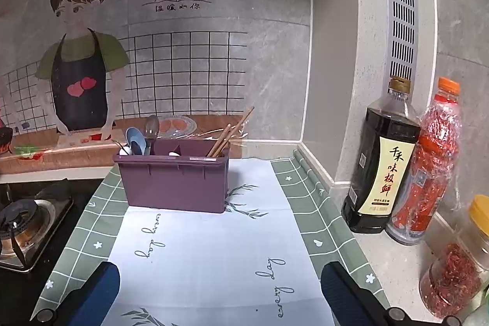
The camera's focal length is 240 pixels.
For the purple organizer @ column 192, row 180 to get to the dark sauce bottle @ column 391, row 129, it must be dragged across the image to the right.
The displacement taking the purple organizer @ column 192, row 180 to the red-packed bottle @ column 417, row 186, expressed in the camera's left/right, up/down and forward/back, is 0.36 m to the right, 0.01 m down and 0.10 m back.
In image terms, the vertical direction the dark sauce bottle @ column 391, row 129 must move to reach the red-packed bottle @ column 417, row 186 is down.
